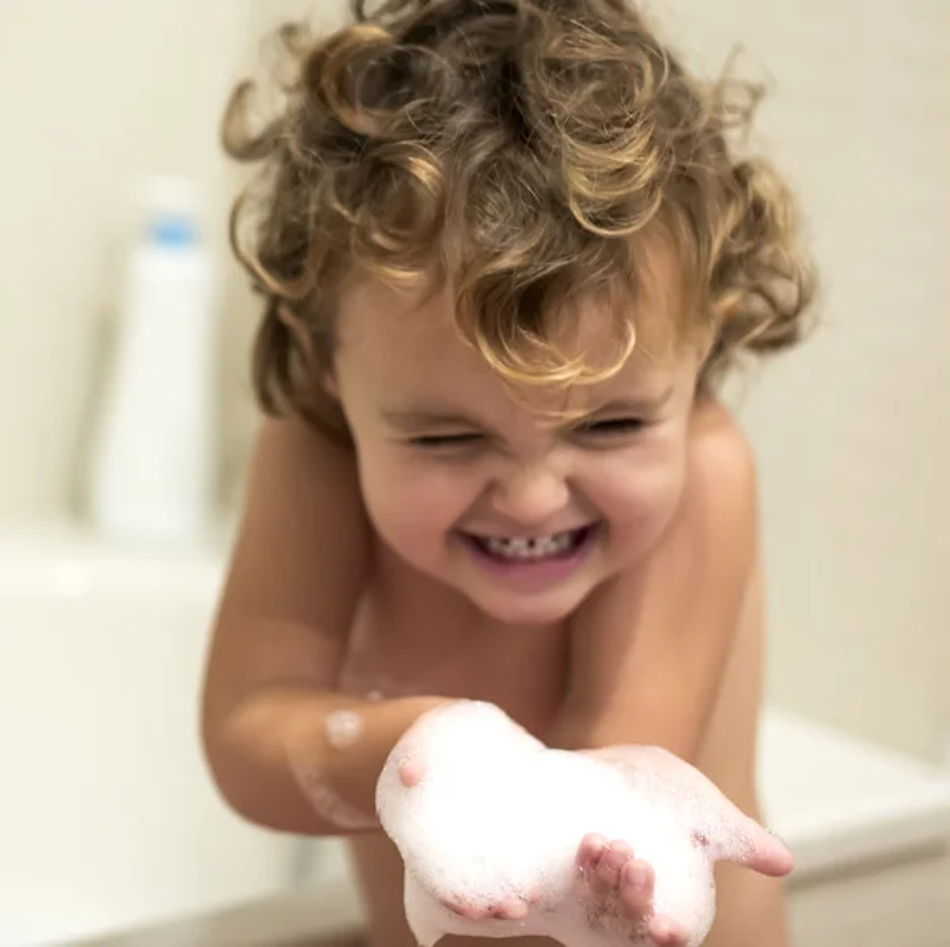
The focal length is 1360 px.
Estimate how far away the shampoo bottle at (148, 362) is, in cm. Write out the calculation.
Opposite edges: (150, 178), (150, 542)
True size ~ 33.6 cm
Apparent size = 542 - 178 = 364 px
Depth = focal length * true size / apparent size = 1360 * 33.6 / 364 = 125.5 cm
